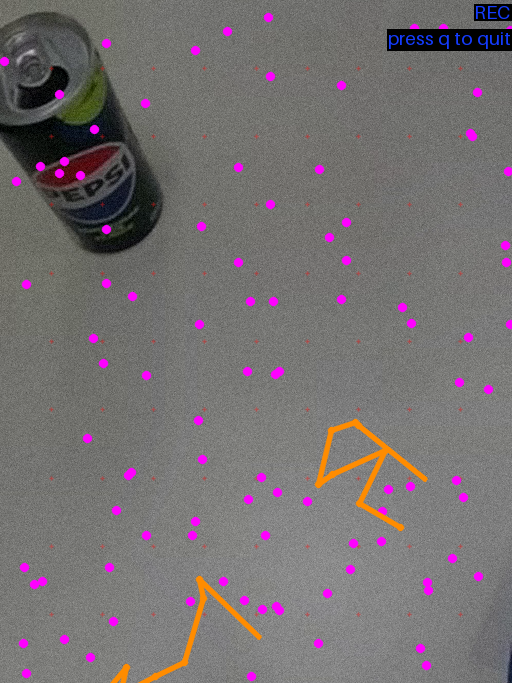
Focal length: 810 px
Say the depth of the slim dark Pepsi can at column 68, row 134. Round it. I'd estimate 13 inches.
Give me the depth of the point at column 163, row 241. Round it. About 16 inches.
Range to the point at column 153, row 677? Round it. About 13 inches.
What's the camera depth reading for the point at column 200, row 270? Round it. Close to 16 inches.
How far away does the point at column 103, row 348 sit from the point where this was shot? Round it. 15 inches from the camera.
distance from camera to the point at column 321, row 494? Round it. Estimated at 13 inches.
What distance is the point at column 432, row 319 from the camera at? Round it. Maybe 14 inches.
